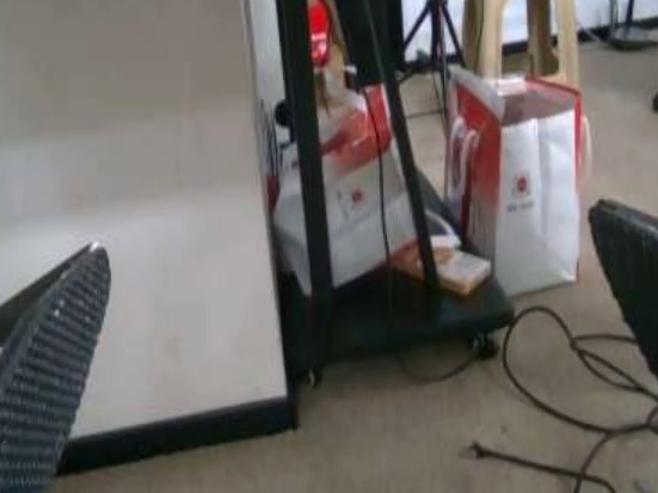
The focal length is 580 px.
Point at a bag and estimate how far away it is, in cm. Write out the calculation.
Location: (518, 133)
Edges: (445, 179), (578, 185)
Size in the image = sqrt((578 - 445)**2 + (185 - 179)**2) = 133 px
Physical size ~ 27.5 cm
Depth = focal length * physical size / size in the image = 580 * 27.5 / 133 = 119.9 cm
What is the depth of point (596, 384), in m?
0.963
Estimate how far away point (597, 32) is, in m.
3.002
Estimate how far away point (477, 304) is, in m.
1.064
